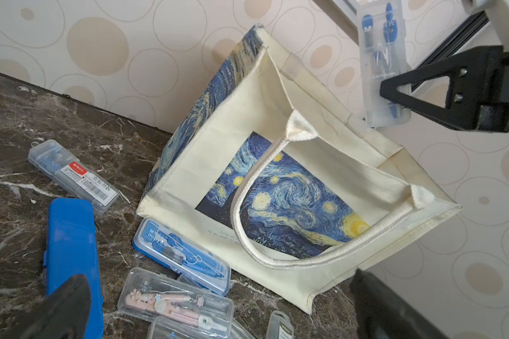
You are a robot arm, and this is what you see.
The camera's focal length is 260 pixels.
(1) Report fingertip-to-canvas bag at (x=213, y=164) range.
1: 4.4 inches 2: 10.0 inches 3: 6.6 inches
Solution: 2
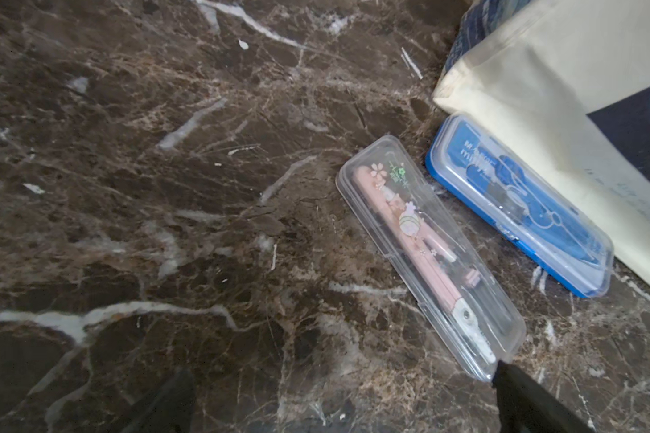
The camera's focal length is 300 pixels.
(2) Report fingertip-to-canvas bag at (x=613, y=63) range.
1: 15.3 inches 2: 7.3 inches
Solution: 2
